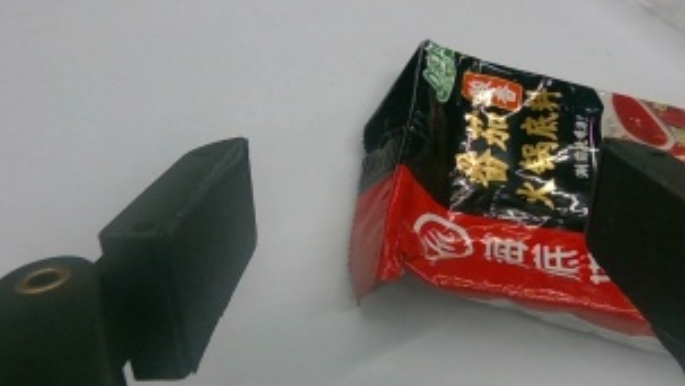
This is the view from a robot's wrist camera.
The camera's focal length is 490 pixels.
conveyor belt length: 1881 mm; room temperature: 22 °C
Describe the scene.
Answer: A shiny red and black food packet with gold and white Chinese writing lies on a pale, plain surface. Two dark gripper fingers reach in from the left and right, with the right one covering part of the packet.
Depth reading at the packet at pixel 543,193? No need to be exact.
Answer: around 21 centimeters
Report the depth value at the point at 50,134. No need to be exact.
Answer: around 25 centimeters
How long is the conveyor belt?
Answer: The conveyor belt is 1881 mm long.
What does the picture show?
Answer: A gripper's two dark fingers are open around a packet of hotpot soup base on a light surface.
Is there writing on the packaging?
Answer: Yes, Chinese characters.
